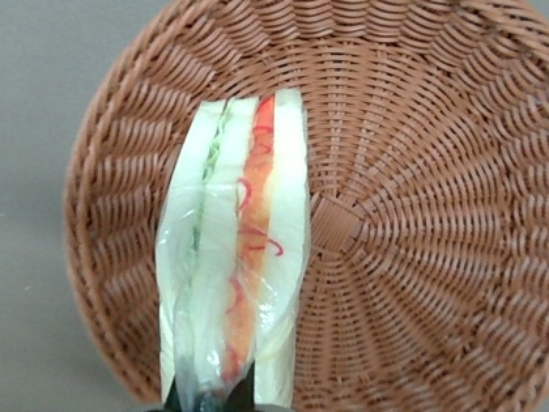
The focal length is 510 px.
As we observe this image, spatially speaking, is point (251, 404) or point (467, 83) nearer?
point (251, 404)

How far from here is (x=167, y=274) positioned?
0.510 ft

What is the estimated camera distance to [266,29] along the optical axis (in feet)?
0.915

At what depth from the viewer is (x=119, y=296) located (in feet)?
0.948

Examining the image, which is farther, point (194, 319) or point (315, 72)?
point (315, 72)

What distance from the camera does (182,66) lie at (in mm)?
272

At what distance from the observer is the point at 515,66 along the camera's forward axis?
266 millimetres

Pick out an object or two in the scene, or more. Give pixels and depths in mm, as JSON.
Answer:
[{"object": "sandwich", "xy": [230, 266], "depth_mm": 158}, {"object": "round reddish-brown basket", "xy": [463, 199], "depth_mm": 301}]

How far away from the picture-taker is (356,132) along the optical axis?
0.296 m

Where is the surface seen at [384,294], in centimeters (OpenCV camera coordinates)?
(6.7, 5.5, 31.2)

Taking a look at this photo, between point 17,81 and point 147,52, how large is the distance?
11.0 cm

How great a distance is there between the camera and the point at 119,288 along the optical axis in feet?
0.952

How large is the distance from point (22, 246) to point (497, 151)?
0.302 meters

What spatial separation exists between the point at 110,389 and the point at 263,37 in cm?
24.8

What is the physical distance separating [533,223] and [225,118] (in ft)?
0.648

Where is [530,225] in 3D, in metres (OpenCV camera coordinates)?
(0.148, 0.012, 0.299)

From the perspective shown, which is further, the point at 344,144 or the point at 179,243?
the point at 344,144

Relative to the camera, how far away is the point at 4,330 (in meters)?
0.331
